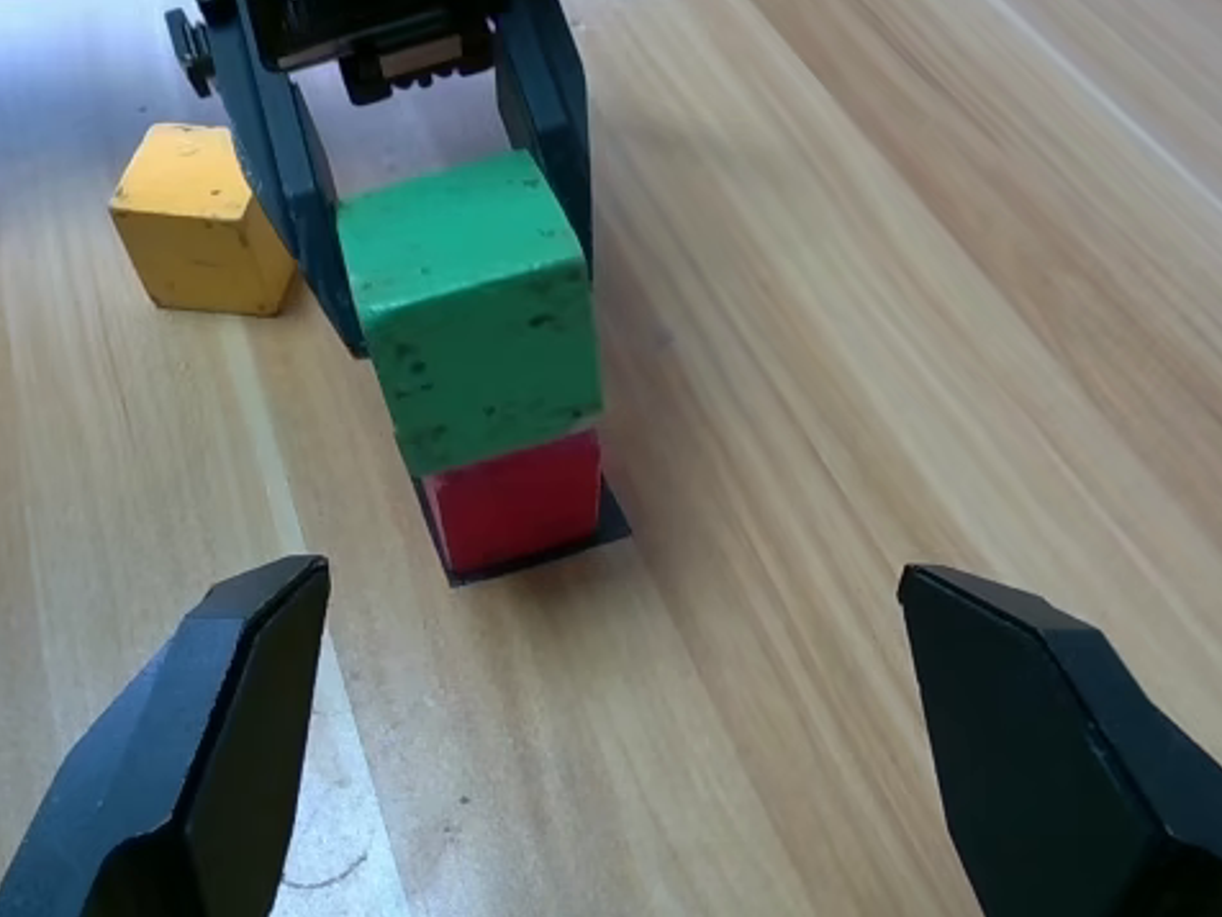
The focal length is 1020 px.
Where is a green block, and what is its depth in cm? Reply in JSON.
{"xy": [471, 304], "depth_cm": 17.4}
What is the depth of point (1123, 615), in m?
0.248
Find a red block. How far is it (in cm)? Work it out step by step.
Location: (522, 499)
Opposite edges: (434, 531), (601, 482)
Size in the image = sqrt((601 - 434)^2 + (531 - 482)^2) = 174 px
Physical size: about 4.2 cm
Depth = focal length * physical size / size in the image = 1020 * 4.2 / 174 = 24.6 cm
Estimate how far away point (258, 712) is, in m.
0.099
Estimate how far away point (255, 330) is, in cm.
30.6
